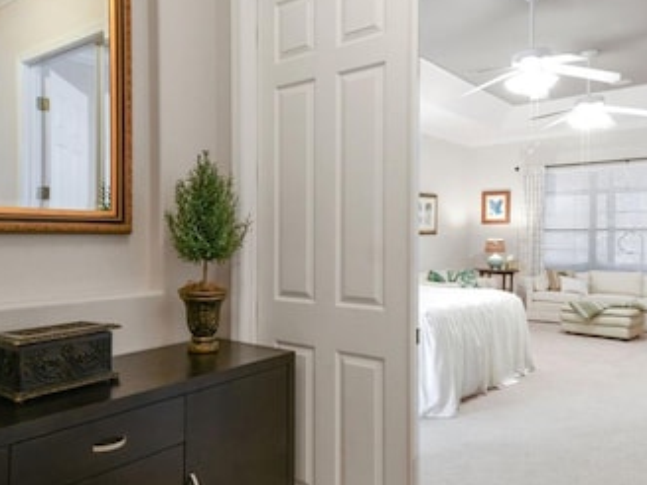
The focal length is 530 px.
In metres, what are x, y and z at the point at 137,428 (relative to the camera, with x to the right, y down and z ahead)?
(-0.54, 0.53, 1.47)

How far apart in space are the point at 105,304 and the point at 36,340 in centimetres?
54

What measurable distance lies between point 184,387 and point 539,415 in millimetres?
3270

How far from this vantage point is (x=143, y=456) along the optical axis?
4.86 feet

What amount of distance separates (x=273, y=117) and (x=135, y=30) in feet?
2.18

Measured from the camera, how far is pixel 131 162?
82.0 inches

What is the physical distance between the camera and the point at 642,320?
7.28 m

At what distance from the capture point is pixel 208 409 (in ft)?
5.56

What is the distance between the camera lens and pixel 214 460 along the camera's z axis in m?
1.71

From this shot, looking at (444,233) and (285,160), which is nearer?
(285,160)

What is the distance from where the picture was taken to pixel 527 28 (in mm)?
4932

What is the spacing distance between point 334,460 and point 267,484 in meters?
0.31

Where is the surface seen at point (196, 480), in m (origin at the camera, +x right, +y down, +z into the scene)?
(-0.41, 0.75, 1.65)

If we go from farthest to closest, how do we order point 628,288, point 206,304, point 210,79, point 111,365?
point 628,288
point 210,79
point 206,304
point 111,365

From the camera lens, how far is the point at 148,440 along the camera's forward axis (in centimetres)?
150

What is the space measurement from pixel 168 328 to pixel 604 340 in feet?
21.2

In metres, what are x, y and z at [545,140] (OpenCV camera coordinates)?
(3.35, -1.56, 8.64)

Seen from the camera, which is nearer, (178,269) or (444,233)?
(178,269)

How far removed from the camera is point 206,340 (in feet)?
6.62

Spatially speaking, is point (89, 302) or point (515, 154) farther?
point (515, 154)

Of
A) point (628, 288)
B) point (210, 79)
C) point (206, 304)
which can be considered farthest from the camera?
point (628, 288)

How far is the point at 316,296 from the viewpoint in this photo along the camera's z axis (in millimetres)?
2177

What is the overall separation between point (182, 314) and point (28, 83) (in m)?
1.07
